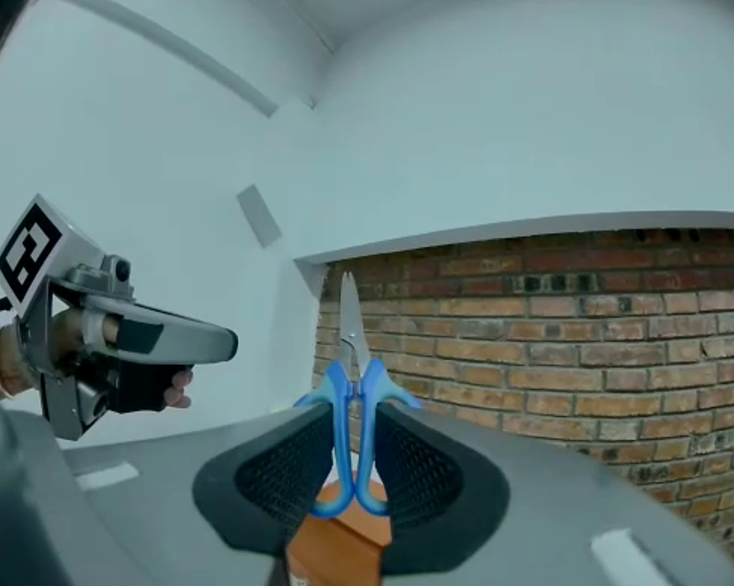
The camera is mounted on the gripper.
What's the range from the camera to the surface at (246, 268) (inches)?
approximately 32.2 inches
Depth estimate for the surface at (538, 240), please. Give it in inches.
approximately 20.5 inches
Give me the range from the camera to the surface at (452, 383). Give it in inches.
approximately 22.6 inches
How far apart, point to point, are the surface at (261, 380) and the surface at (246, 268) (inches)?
approximately 16.8 inches
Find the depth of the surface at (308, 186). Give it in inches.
approximately 34.4 inches
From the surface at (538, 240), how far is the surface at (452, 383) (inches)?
approximately 17.7 inches
